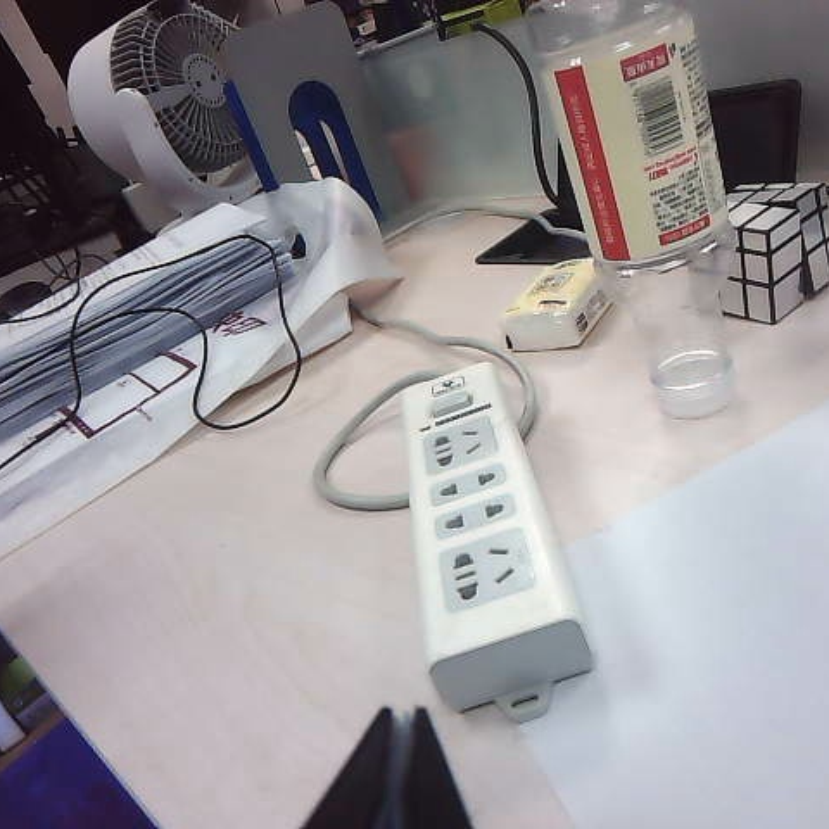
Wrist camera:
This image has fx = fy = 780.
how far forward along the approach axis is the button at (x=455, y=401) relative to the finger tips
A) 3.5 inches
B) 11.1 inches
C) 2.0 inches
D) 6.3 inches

B

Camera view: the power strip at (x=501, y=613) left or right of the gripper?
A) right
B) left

A

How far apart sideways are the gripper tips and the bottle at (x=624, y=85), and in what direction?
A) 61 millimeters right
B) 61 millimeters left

A

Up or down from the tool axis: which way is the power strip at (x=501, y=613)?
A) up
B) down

B

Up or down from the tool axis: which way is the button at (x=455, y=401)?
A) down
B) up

A

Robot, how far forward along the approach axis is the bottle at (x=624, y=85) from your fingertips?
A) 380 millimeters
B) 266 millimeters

B

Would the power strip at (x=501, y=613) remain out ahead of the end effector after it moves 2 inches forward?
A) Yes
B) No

A

